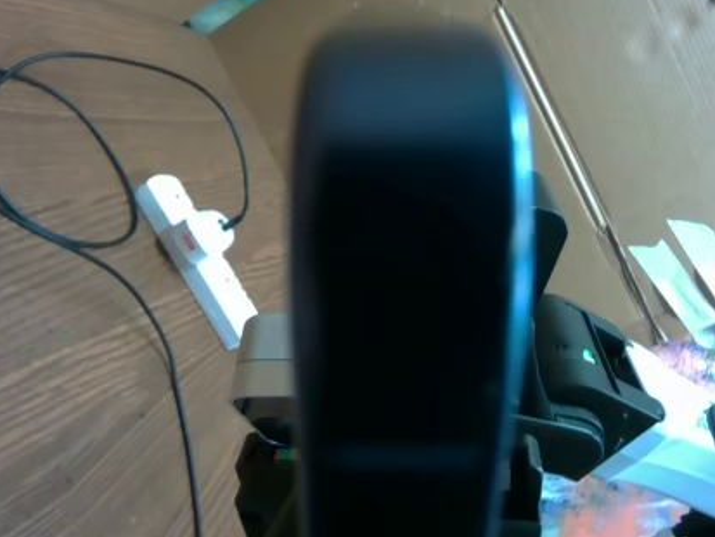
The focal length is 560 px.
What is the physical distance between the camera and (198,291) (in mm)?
621

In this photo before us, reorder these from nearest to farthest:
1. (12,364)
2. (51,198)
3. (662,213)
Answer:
(12,364)
(51,198)
(662,213)

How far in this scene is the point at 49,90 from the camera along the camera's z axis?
1.867 ft

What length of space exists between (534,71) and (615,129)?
15.1cm

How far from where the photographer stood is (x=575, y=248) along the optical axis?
885mm

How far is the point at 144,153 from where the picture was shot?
26.08 inches

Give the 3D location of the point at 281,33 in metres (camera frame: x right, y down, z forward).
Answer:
(-0.127, -0.395, 0.952)

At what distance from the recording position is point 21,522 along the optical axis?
0.368 meters

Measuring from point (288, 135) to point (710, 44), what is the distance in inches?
26.32

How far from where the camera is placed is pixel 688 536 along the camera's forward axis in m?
0.385

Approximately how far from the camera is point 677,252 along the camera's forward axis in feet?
2.803

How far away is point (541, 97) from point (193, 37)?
56.2 cm

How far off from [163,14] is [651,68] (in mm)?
726

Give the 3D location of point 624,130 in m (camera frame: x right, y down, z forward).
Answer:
(0.404, -0.209, 0.830)

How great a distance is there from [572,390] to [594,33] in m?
0.741

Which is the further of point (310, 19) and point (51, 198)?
point (310, 19)

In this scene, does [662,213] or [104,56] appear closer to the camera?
[104,56]

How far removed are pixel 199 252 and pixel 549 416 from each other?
17.39 inches

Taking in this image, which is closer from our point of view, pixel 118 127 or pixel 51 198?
pixel 51 198

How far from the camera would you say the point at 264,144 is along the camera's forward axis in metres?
0.982

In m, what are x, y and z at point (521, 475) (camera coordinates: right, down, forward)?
(0.058, 0.072, 0.193)

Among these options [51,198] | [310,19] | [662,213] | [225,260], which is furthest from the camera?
[310,19]

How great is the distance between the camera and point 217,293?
0.622m
